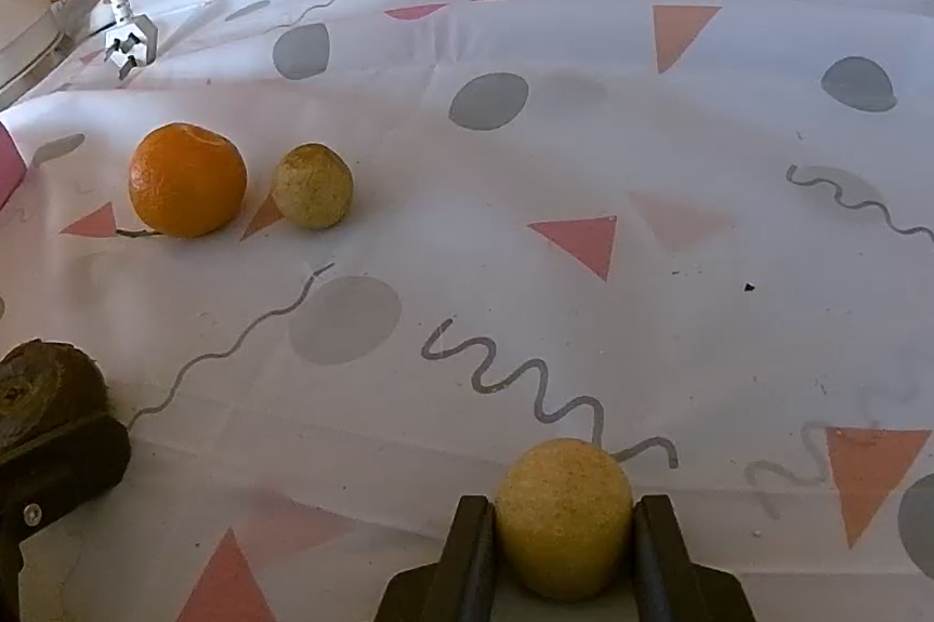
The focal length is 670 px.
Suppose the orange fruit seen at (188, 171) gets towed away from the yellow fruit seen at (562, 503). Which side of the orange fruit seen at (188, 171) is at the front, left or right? Left
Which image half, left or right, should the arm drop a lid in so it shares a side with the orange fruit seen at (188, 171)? Left
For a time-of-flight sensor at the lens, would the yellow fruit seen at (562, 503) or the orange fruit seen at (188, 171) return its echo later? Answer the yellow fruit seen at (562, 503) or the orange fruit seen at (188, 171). The orange fruit
